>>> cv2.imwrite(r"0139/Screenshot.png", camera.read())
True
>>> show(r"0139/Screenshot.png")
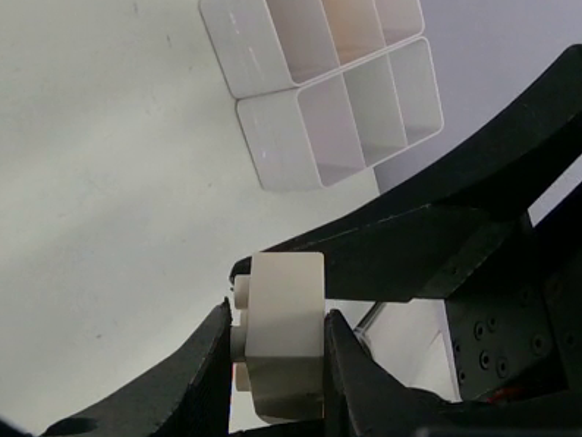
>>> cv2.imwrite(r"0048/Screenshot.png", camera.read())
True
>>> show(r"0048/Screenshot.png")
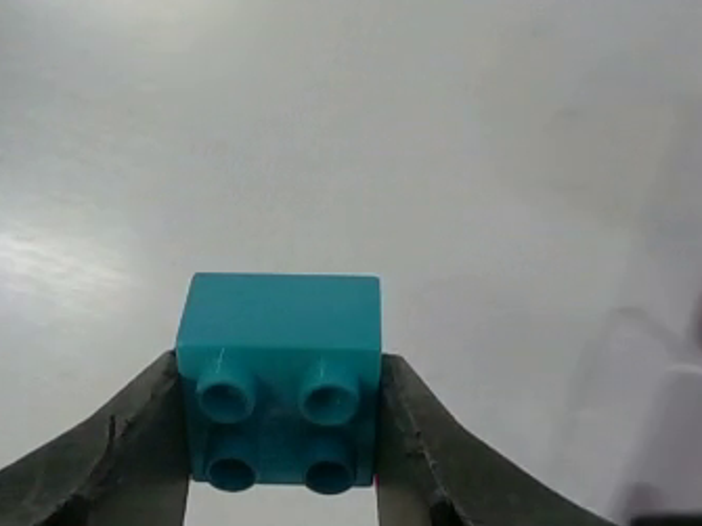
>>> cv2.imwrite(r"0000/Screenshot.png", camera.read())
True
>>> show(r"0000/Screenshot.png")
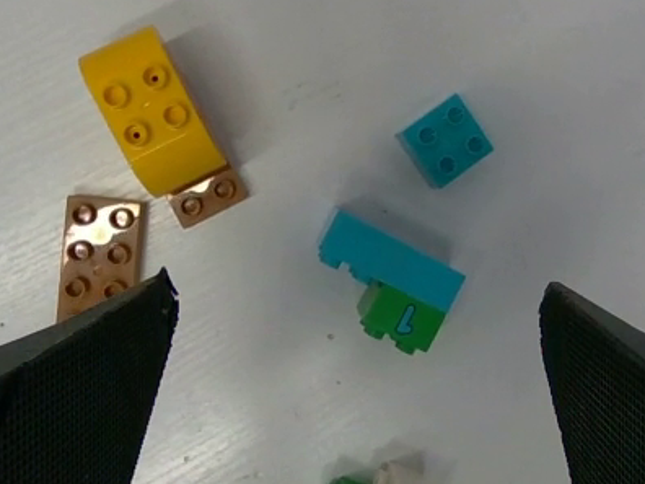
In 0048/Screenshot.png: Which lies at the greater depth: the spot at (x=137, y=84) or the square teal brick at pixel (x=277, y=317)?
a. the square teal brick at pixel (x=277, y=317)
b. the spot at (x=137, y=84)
b.
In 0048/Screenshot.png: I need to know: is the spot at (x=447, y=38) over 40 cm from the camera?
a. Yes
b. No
b.
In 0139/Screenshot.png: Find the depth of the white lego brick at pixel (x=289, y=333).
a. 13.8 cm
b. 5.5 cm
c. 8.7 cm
a.
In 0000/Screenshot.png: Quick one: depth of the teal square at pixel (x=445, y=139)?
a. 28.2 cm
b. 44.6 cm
a.
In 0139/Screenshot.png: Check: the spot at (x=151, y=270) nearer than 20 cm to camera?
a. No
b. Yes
a.
